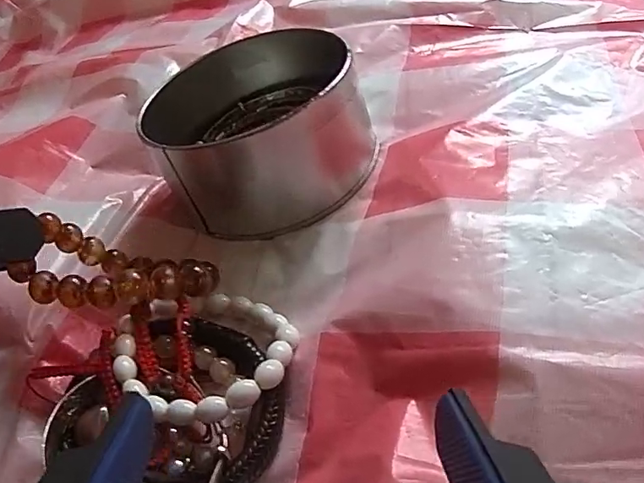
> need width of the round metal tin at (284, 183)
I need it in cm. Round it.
About 9 cm.
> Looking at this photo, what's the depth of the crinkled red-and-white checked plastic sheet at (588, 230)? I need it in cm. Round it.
About 15 cm.
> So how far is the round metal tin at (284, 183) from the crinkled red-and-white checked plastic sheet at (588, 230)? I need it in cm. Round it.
About 11 cm.
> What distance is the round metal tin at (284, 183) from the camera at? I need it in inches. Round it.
About 8 in.
